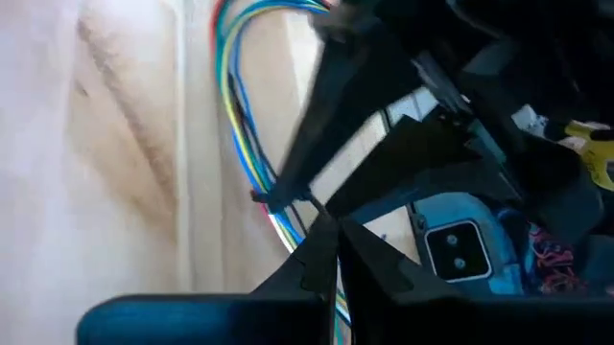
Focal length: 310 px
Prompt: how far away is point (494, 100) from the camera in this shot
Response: I'd estimate 11.0 centimetres.

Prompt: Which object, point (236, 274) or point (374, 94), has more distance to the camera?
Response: That would be point (236, 274).

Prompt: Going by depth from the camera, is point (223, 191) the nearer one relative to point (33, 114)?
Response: no

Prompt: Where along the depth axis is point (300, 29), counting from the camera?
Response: About 28.0 centimetres.

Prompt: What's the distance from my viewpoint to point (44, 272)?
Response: It's roughly 12.0 centimetres from the lens.

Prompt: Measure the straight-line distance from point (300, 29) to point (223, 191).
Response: I'd say 18.2 centimetres.

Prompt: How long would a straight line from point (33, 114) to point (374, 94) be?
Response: Approximately 14.0 centimetres.

